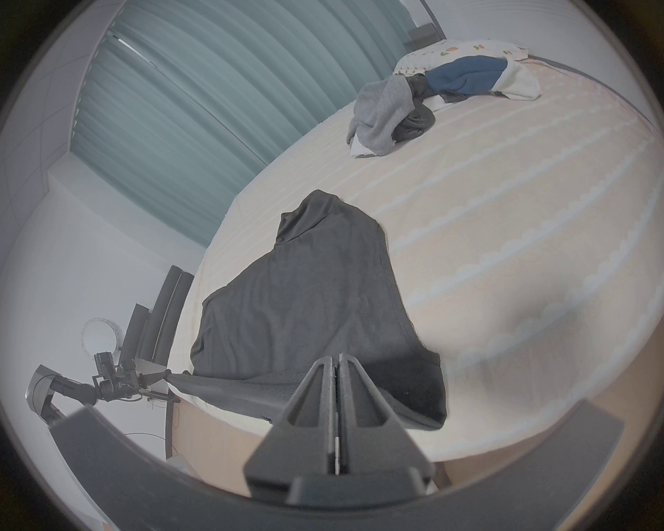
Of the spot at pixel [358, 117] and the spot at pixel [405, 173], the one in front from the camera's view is the spot at pixel [405, 173].
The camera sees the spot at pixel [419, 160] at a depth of 11 inches.
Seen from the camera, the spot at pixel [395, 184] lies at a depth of 11 inches.
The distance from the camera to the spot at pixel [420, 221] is 9 inches.
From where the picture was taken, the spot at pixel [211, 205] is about 69 inches away.
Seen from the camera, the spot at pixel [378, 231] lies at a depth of 9 inches.
